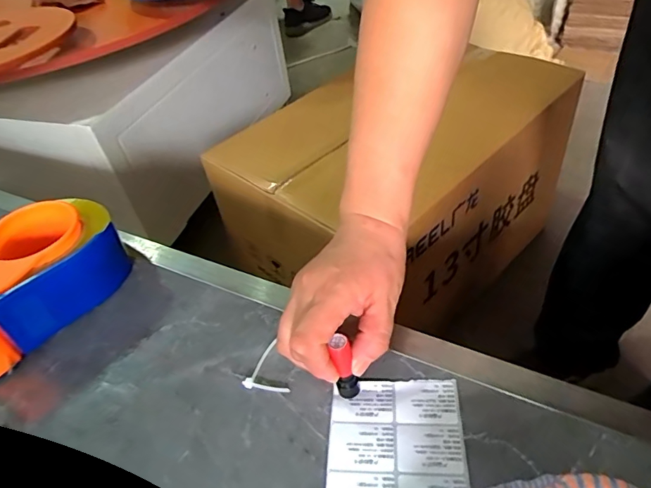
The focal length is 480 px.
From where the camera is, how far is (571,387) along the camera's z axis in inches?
12.99

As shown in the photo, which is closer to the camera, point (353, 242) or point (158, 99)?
point (353, 242)

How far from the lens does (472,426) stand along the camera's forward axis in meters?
0.31

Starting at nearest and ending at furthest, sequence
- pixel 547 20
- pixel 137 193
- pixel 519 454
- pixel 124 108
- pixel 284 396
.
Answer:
pixel 519 454 → pixel 284 396 → pixel 124 108 → pixel 137 193 → pixel 547 20

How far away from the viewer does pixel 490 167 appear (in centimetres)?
67.9

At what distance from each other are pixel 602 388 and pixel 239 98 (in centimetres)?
92.6

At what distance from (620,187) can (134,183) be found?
0.75 meters

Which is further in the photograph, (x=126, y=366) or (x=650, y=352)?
(x=650, y=352)

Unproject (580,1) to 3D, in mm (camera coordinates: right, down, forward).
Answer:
(774, -737, 1443)

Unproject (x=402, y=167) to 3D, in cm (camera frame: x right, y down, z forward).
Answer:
(5.6, -5.5, 34.5)

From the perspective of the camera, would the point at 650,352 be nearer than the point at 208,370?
No

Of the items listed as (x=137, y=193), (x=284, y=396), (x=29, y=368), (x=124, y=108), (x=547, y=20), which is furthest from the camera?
(x=547, y=20)

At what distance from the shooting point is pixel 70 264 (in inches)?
15.24

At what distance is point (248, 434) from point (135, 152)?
660 millimetres

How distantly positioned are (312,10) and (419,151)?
1706mm

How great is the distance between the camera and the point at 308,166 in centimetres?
67.6

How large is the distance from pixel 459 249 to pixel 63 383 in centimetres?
55.7

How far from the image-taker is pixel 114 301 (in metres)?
0.42

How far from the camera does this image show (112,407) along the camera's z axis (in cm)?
34.9

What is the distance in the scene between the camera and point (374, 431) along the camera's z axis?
315mm

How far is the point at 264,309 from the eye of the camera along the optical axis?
1.320 ft

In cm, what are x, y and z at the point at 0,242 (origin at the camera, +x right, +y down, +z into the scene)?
(-28.5, -0.1, 42.1)

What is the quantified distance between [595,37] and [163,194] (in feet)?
4.51
